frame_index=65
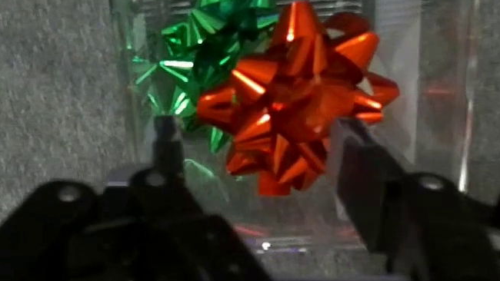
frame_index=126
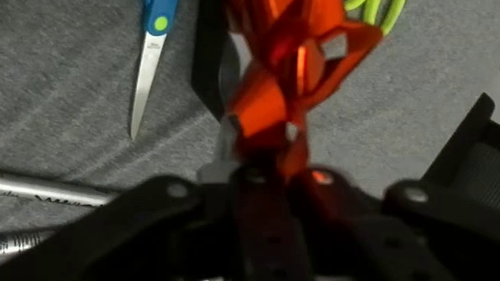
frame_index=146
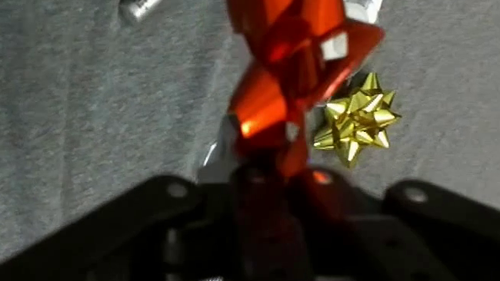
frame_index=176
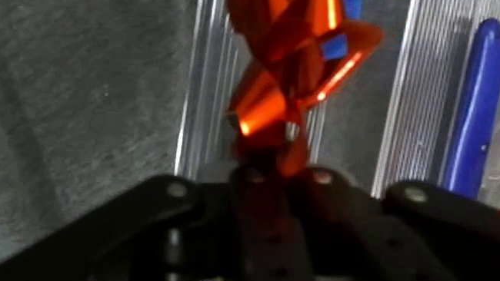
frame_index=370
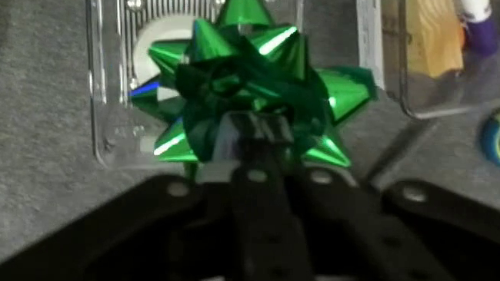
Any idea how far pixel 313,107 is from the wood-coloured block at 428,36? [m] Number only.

0.164

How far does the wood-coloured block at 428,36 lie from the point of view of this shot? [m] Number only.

0.310

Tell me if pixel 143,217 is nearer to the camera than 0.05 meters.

no

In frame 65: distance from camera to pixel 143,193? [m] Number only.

0.119

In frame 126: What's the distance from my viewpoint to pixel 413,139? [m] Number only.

0.665

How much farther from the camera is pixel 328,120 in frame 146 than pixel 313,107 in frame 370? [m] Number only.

0.253

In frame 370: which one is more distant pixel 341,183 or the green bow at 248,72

green bow at 248,72

